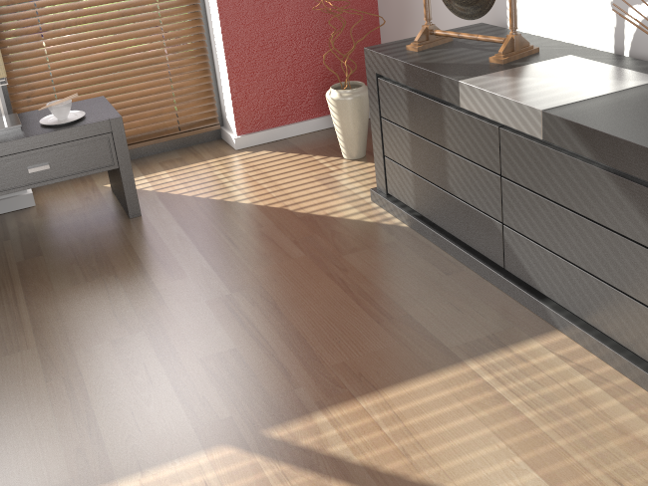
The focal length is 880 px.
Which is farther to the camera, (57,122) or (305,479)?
(57,122)

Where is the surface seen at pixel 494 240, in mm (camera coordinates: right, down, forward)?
(514, -9, 2693)

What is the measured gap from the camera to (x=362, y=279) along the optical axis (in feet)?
9.38

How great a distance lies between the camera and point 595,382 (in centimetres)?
224

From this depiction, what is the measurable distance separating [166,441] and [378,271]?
99 centimetres

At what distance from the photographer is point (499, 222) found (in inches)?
104

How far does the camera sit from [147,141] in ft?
13.7

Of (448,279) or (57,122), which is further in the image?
(57,122)

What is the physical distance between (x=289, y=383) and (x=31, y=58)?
232 centimetres

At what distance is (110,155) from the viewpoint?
3.42 m

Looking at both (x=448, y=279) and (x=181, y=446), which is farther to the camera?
(x=448, y=279)

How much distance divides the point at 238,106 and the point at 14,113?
1.02 m

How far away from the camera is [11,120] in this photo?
3.44 m

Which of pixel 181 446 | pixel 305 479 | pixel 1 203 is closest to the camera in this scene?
pixel 305 479

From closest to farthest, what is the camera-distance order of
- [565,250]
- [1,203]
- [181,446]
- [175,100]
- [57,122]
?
1. [181,446]
2. [565,250]
3. [57,122]
4. [1,203]
5. [175,100]

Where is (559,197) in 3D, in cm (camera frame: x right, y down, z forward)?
(61, -12, 233)

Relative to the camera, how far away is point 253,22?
4.02 metres

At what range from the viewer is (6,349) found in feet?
8.81

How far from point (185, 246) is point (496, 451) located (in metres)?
1.56

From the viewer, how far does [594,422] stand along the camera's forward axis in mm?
2100

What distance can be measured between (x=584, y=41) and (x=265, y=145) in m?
1.72

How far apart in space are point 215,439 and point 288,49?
240 centimetres

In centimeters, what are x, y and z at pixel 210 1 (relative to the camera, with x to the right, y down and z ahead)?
(-52, -112, 400)
